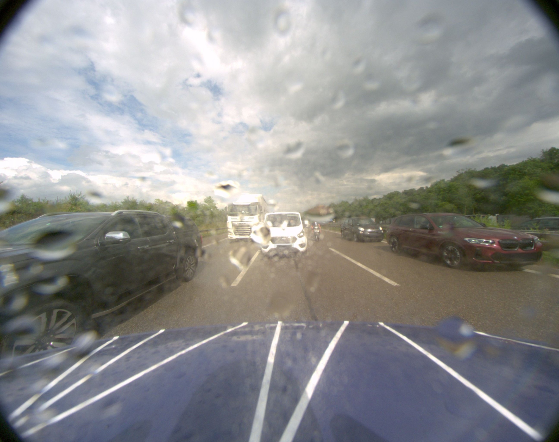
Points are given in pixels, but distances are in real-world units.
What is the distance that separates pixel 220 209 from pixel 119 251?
6066cm

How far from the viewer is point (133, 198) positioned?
1023 inches

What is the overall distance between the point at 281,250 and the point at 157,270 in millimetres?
4508

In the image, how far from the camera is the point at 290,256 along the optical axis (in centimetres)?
784

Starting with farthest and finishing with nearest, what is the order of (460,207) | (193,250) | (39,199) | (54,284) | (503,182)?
(503,182)
(460,207)
(39,199)
(193,250)
(54,284)

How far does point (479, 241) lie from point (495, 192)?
78.2 meters

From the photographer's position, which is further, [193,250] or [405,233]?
[405,233]

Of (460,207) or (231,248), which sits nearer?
(231,248)

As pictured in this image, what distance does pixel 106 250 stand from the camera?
3.16 meters

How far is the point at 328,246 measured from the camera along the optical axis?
12233mm

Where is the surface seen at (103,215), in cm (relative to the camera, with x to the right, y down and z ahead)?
(-1792, -75, 1987)

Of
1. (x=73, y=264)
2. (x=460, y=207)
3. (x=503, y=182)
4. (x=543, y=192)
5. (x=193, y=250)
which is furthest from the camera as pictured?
(x=503, y=182)

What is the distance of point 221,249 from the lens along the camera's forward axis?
41.6ft

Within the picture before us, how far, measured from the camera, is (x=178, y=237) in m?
5.11

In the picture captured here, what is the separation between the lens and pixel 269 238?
7772mm

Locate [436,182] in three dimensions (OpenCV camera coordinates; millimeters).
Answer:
(38541, -9956, 48453)

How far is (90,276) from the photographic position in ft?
8.38

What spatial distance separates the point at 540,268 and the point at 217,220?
54504 mm

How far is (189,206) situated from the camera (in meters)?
45.5

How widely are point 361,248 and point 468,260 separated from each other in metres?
5.93

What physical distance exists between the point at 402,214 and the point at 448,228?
220 feet

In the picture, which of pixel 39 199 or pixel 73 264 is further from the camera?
pixel 39 199

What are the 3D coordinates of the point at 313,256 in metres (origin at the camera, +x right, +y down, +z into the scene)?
(1.54, 1.52, 9.05)
